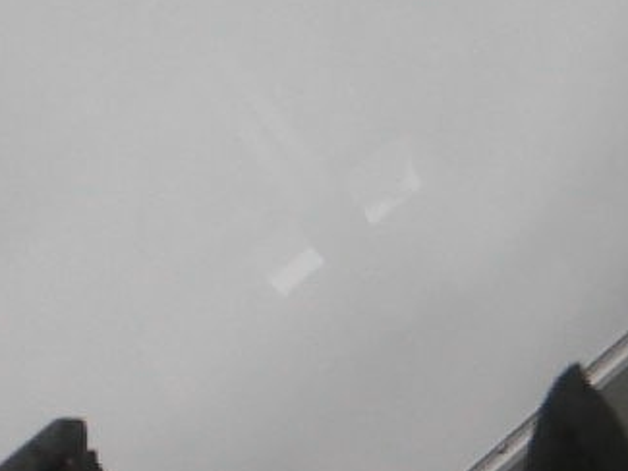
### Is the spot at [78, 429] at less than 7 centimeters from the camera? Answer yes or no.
no

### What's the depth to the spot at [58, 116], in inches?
about 11.4 inches

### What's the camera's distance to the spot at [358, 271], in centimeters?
about 36.6 centimeters

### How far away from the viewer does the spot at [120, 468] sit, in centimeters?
about 34.7 centimeters

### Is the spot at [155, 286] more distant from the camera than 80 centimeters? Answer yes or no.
no

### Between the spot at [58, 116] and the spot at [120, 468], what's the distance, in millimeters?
about 135 millimeters

